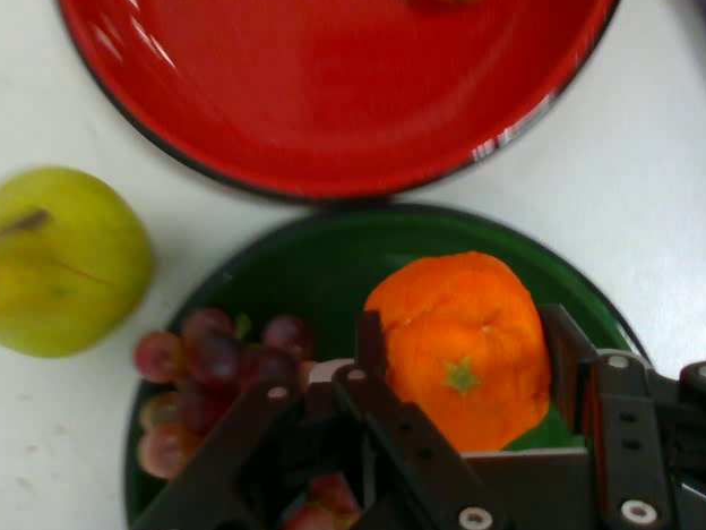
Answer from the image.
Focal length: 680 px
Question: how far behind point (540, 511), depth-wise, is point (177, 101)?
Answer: approximately 7.9 in

